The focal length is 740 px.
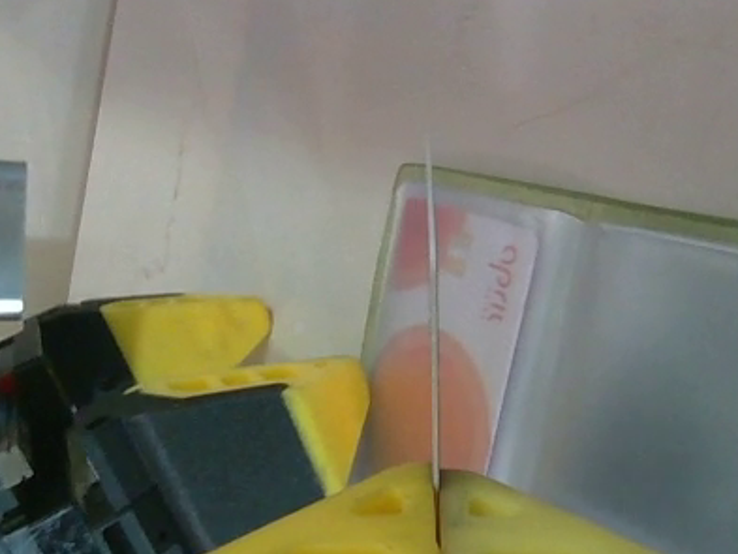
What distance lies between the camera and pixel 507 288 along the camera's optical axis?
0.584 feet

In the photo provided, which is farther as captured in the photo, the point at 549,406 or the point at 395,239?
the point at 395,239

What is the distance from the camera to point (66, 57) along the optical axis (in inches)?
23.74

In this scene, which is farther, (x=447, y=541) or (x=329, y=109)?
(x=329, y=109)

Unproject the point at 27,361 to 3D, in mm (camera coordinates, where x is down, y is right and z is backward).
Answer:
(26, -104, -235)

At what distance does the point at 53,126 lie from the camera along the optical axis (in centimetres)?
61.0

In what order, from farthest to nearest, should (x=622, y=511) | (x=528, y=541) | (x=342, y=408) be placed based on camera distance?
(x=342, y=408) → (x=622, y=511) → (x=528, y=541)

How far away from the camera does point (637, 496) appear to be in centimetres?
15.7

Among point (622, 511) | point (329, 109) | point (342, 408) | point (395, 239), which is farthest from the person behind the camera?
point (329, 109)

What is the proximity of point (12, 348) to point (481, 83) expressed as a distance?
17.7 centimetres

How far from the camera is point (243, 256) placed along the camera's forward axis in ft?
1.101

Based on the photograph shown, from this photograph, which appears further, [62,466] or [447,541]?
[62,466]

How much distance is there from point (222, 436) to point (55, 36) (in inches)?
20.40

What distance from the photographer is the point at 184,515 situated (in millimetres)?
179

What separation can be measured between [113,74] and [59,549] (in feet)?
1.442

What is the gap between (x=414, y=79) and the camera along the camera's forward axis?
0.784 feet

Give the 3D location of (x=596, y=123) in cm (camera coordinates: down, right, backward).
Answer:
(-3.8, 5.5, -17.4)

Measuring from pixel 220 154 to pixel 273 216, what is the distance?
7.2 cm

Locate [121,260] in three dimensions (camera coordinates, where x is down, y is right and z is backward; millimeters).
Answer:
(-11, -160, -492)

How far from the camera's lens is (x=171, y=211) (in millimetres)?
419

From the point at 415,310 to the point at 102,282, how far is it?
36.7 centimetres

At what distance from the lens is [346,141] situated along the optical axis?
271 millimetres
